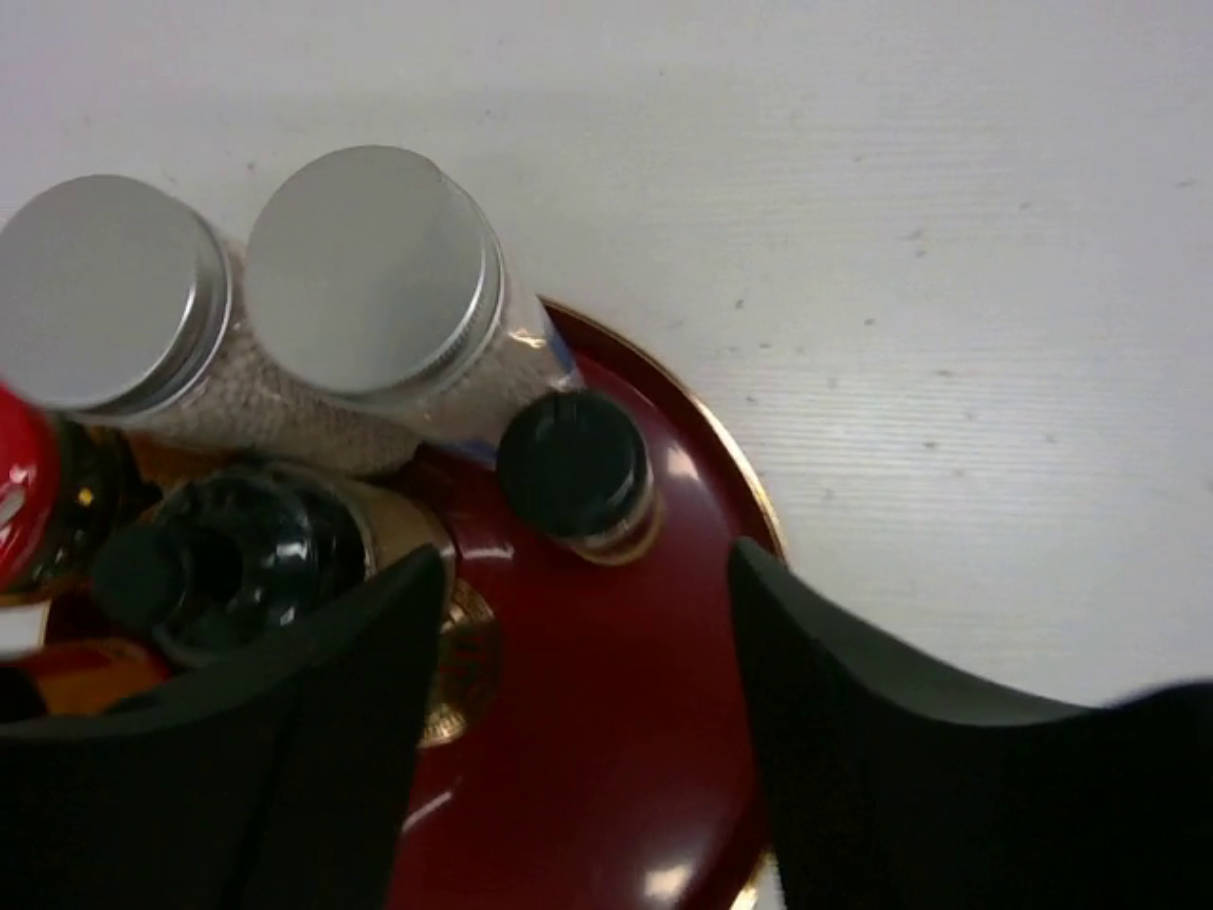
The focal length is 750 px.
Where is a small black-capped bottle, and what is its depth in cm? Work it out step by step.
Position in the image: (575, 465)
Edge pixels: (551, 537), (623, 410)
Apparent size = √((623 − 551)² + (537 − 410)²) = 146 px
Real size ≈ 3.9 cm
Distance from the camera = focal length × real size / apparent size = 750 × 3.9 / 146 = 20.0 cm
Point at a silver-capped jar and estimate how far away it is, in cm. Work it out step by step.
Position in the image: (370, 266)
Edge pixels: (313, 388), (491, 232)
Apparent size = √((491 − 313)² + (388 − 232)²) = 237 px
Real size ≈ 5.2 cm
Distance from the camera = focal length × real size / apparent size = 750 × 5.2 / 237 = 16.5 cm
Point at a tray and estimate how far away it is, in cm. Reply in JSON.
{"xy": [607, 761], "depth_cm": 28.9}
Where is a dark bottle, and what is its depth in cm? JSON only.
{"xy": [237, 550], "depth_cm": 19.0}
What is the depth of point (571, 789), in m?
0.29
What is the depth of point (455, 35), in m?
0.34
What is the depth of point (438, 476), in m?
0.31
